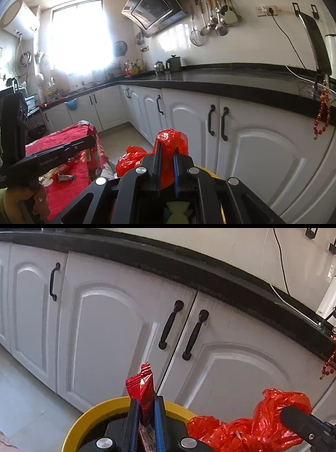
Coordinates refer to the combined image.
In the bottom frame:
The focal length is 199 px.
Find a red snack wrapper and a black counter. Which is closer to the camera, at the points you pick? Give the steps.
Red snack wrapper: pixel (145, 385), depth: about 11.8 cm
Black counter: pixel (209, 276), depth: about 34.6 cm
Comparison: 11.8 < 34.6
Answer: red snack wrapper
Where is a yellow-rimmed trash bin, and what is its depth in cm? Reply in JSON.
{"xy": [93, 418], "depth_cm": 28.1}
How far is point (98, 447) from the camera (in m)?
0.07
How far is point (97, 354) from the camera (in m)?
0.60
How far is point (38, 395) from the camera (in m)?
0.87
